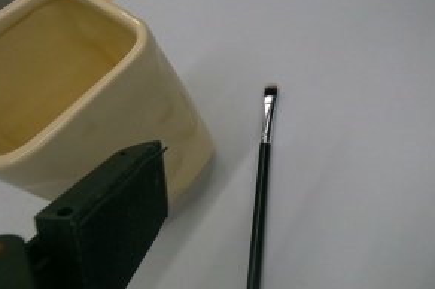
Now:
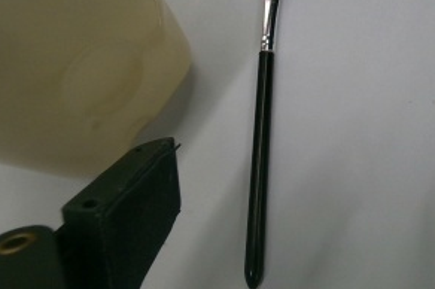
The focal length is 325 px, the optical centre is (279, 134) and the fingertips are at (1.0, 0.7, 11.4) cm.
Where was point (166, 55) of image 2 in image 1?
[195, 147]
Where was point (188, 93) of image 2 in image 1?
[209, 173]
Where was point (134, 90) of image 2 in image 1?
[176, 172]
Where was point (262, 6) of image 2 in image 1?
[262, 112]
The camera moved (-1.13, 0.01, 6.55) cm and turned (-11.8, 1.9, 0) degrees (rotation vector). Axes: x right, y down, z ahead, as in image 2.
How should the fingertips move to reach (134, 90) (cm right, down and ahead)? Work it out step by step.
Match in image 1: (176, 172)
Lens distortion: small
With the camera's turn undone = (176, 172) rotated by (11.8, -1.9, 0) degrees = (164, 105)
Parallax in x = 164 − 134 = 30 px
Pixels from centre = 164 − 279 = -115 px
Depth = (focal length × move right − pixels from centre × move ahead) ÷ parallax = (325 × (-1.13) − (-115) × 6.55) ÷ 30 = (-367.25 − (-753.25)) ÷ 30 = 386 ÷ 30 = 12.9 cm
Right of the camera = (x − centre x) × depth ÷ focal length = (134 − 279) × 12.9 ÷ 325 = -5.8 cm
Down from the camera = (y − centre y) × depth ÷ focal length = (90 − 134) × 12.9 ÷ 325 = -1.7 cm
Offset = (right, down, depth) − fingertips = (-5.8, -1.7, 12.9) − (1.0, 0.7, 11.4) = (-6.8, -2.4, 1.5) cm
Would the fingertips close on that exact spot? no
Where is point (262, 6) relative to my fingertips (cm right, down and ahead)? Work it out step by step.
Match in image 1: (262, 112)
Lens distortion: small
With the camera's turn undone = (262, 112) rotated by (11.8, -1.9, 0) degrees = (250, 43)
Parallax in y = 43 − 6 = 37 px
Pixels from centre = 43 − 134 = -91 px
Depth = (focal length × move down − pixels from centre × move ahead) ÷ parallax = (325 × 0.01 − (-91) × 6.55) ÷ 37 = (3.25 − (-596.05)) ÷ 37 = 599.3 ÷ 37 = 16.2 cm
Right of the camera = (x − centre x) × depth ÷ focal length = (262 − 279) × 16.2 ÷ 325 = -0.8 cm
Down from the camera = (y − centre y) × depth ÷ focal length = (6 − 134) × 16.2 ÷ 325 = -6.4 cm
Offset = (right, down, depth) − fingertips = (-0.8, -6.4, 16.2) − (1.0, 0.7, 11.4) = (-1.8, -7.1, 4.8) cm
Would the fingertips close on that exact spot? no
